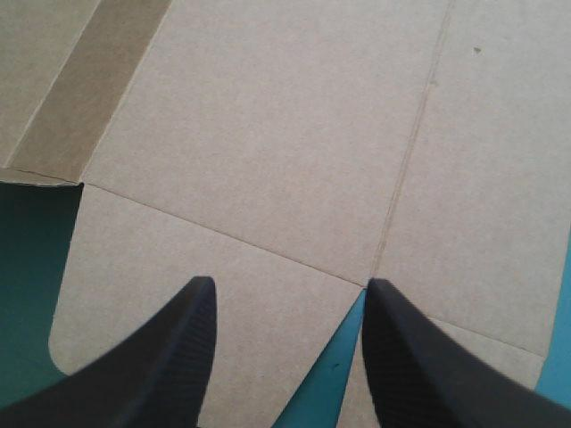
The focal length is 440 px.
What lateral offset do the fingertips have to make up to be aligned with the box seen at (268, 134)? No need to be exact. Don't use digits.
left twelve millimetres
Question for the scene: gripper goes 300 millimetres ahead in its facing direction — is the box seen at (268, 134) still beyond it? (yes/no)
no
